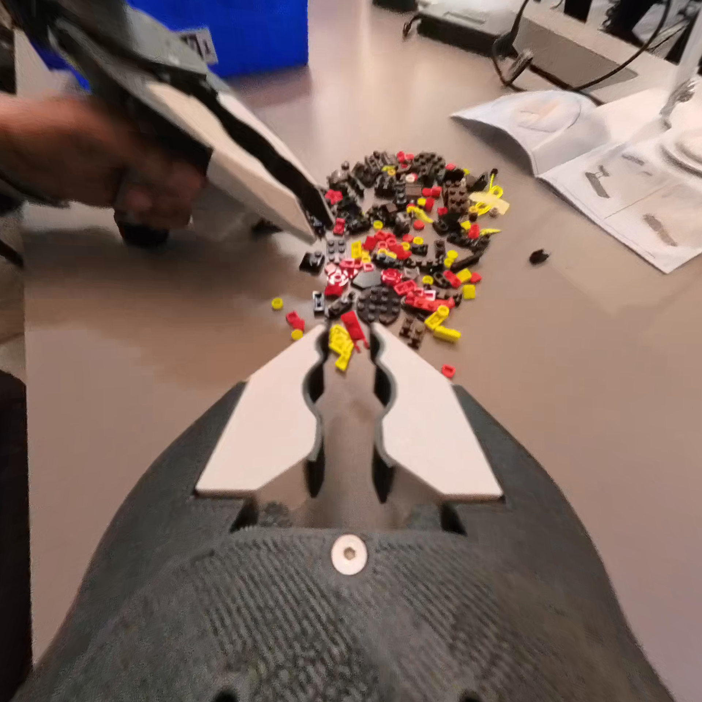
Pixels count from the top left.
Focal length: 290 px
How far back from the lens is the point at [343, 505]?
Around 15.5 cm.

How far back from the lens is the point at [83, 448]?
Around 16.9 cm.

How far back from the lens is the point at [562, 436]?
Around 17.1 cm.

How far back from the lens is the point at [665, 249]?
Around 23.4 cm.

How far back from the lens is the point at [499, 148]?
Around 30.1 cm.

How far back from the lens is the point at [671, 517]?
Around 15.2 cm.

